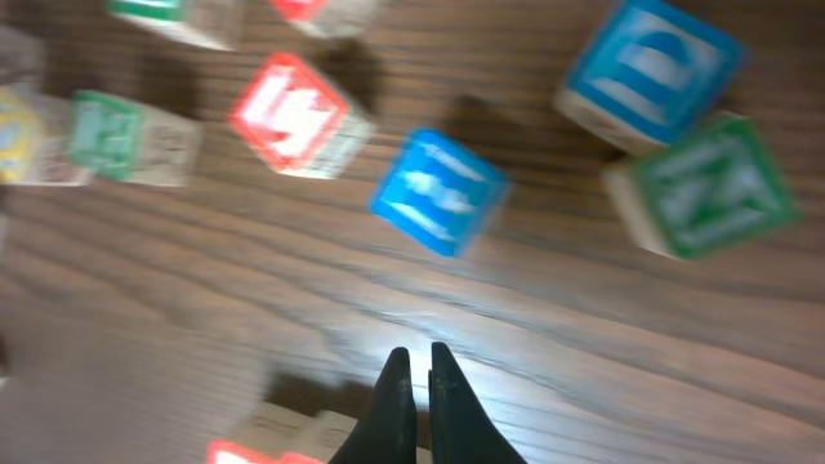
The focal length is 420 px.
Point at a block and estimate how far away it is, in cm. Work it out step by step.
Position in the image: (654, 70)
Edges: (593, 40), (703, 113)
Size in pixels = √((703 − 593)² + (113 − 40)²) = 132 px
True size ≈ 3.4 cm
Distance = focal length × true size ÷ size in pixels = 420 × 3.4 ÷ 132 = 10.8 cm
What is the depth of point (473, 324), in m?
0.16
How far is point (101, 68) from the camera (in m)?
0.19
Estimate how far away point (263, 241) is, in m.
0.18
